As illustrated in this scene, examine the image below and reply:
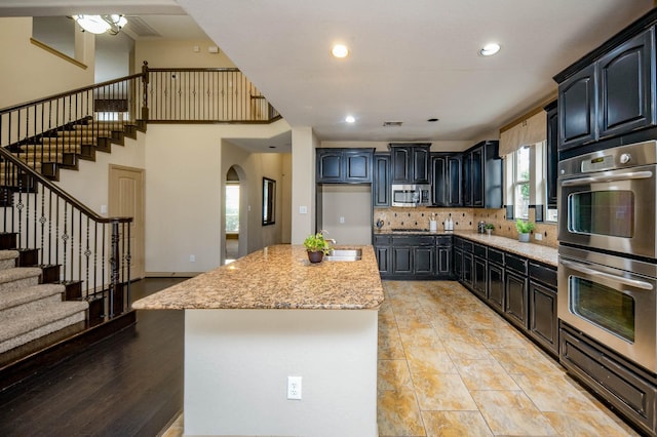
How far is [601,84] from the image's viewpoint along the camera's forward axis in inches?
81.4

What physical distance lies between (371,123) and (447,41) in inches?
93.8

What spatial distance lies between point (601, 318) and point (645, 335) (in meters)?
0.37

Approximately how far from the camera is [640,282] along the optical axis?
5.75 ft

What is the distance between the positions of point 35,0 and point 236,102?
413 centimetres

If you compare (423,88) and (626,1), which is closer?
(626,1)

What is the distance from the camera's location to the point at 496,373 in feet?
8.09

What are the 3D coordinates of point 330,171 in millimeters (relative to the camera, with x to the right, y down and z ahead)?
(27, -821, 5539)

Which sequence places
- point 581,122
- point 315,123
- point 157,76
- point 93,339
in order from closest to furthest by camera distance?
point 581,122, point 93,339, point 315,123, point 157,76

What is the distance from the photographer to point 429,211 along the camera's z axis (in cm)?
600

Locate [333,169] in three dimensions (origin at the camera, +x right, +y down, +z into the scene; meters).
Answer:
(0.08, -0.86, 5.55)

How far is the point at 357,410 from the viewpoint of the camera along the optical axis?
5.43 ft

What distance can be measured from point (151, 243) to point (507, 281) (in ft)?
19.0

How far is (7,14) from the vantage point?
270cm

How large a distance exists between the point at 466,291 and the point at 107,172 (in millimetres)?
5926

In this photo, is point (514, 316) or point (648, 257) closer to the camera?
point (648, 257)

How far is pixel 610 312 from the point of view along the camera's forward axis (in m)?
2.01

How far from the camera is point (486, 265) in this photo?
159 inches

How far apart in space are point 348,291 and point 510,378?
175cm

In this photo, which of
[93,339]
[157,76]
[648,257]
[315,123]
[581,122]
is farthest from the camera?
[157,76]

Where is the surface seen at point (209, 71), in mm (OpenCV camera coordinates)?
(-2364, -2937, 6281)

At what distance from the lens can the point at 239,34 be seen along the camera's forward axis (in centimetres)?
231

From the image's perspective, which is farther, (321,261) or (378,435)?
(321,261)
